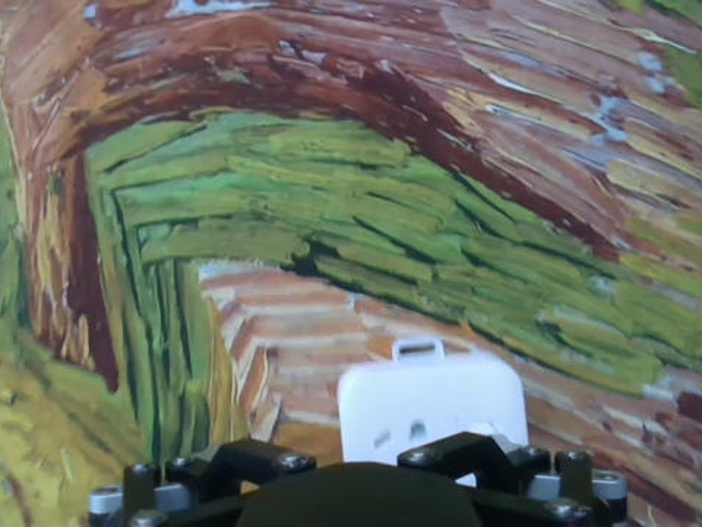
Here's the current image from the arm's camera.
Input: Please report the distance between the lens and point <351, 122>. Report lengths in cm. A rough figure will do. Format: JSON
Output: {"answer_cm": 28}
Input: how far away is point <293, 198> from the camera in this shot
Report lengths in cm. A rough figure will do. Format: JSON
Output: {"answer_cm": 28}
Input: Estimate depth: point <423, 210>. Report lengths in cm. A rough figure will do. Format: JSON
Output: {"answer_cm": 28}
